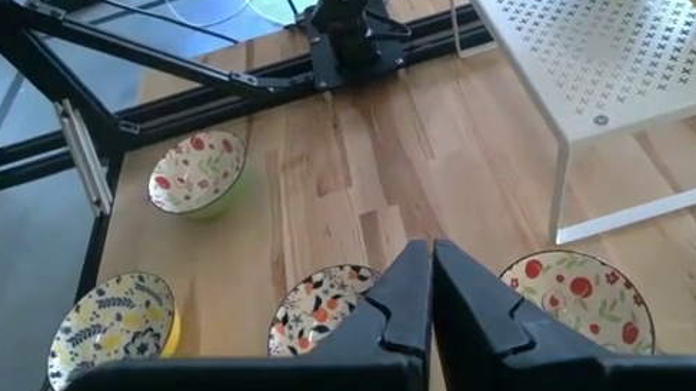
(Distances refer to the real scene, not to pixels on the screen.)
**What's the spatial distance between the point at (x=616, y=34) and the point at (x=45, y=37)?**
~60.8 cm

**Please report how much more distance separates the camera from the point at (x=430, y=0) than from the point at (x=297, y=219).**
~17.2 cm

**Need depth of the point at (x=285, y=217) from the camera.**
~54.4 cm

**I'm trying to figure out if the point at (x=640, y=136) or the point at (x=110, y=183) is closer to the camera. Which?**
The point at (x=640, y=136)

